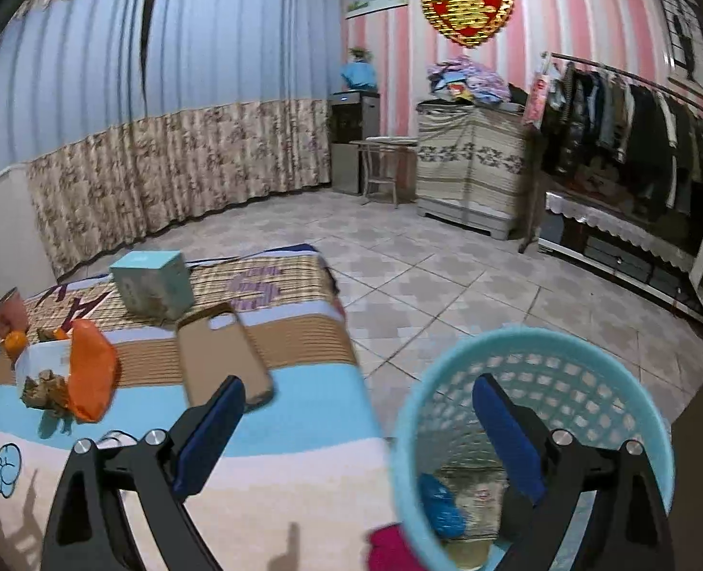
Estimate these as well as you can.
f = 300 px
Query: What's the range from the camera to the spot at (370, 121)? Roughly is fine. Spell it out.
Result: two hundred forty-six centimetres
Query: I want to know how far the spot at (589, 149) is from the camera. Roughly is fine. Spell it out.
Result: one hundred eleven centimetres
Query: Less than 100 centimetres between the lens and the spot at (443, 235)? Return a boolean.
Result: false
